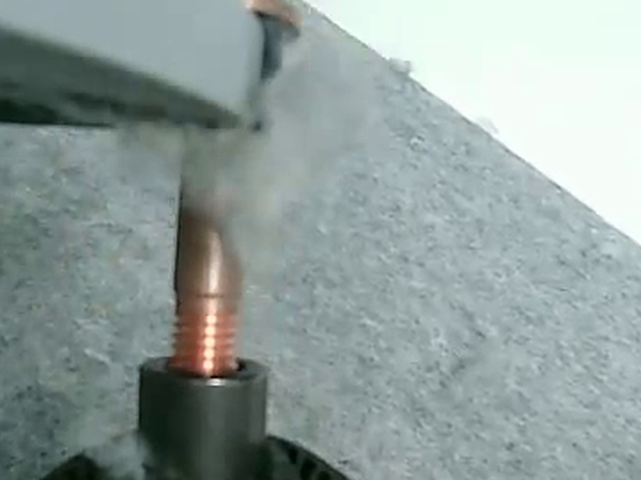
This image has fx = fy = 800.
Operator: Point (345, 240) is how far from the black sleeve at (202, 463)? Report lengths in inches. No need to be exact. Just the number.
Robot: 10
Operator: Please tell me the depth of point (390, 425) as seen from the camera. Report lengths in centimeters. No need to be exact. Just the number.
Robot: 27
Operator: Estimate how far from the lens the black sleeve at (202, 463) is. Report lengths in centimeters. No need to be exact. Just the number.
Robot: 11
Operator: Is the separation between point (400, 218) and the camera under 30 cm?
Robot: no
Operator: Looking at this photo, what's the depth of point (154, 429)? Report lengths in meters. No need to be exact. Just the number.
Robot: 0.11
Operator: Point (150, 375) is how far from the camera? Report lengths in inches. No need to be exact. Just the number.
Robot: 4
